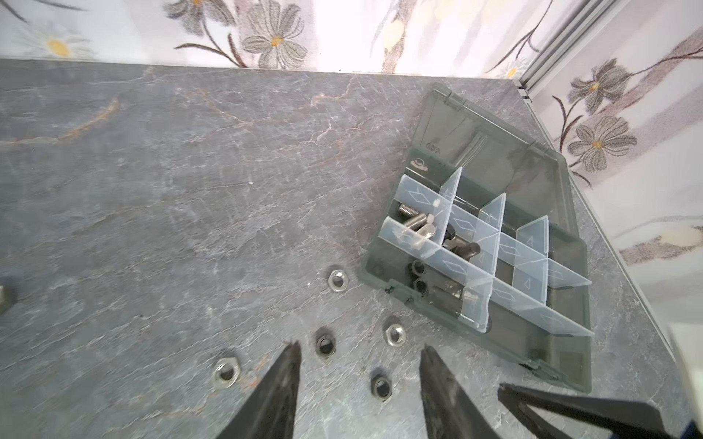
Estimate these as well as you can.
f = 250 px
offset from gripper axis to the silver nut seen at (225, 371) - left 13 cm, then down 15 cm
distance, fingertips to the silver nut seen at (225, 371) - 22 cm
